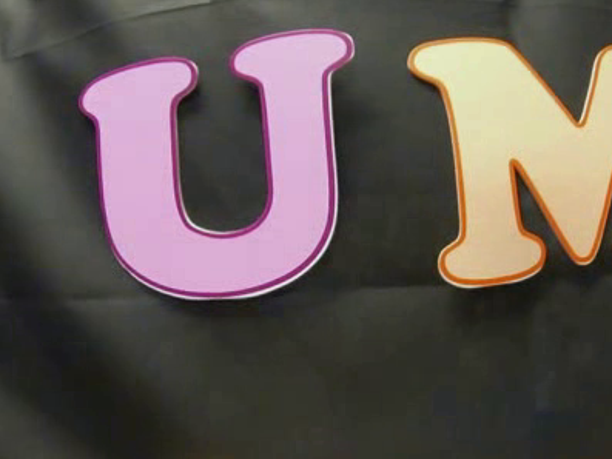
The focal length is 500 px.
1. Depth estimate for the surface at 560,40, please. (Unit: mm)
488 mm
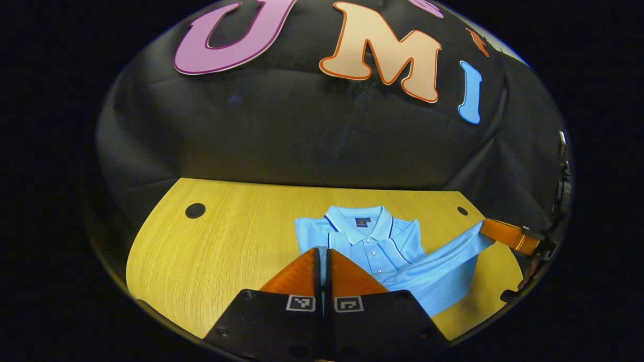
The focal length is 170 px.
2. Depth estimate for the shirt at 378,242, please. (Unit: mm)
287 mm
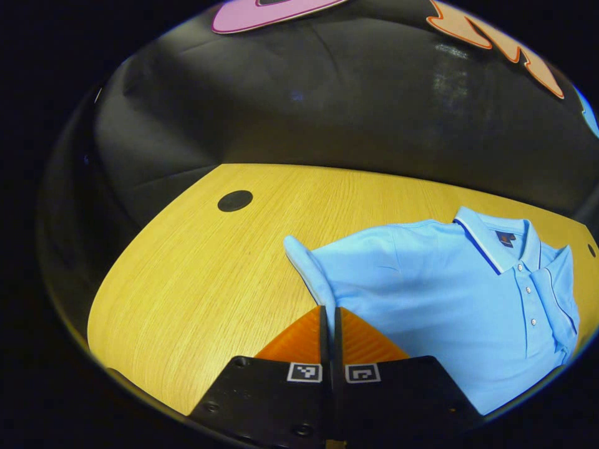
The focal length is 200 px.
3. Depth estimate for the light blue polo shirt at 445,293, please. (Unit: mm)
128 mm
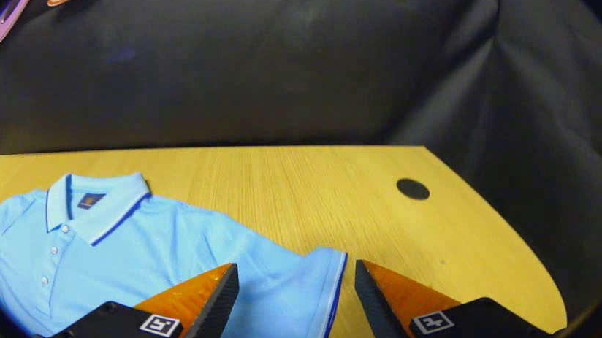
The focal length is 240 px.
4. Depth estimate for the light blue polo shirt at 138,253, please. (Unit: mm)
159 mm
